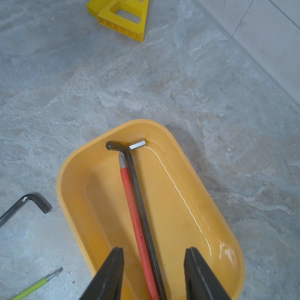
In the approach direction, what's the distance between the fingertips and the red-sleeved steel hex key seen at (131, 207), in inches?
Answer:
About 5.3 in, forward only.
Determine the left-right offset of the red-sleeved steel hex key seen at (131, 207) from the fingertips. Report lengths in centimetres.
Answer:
That's 3.7 cm to the left.
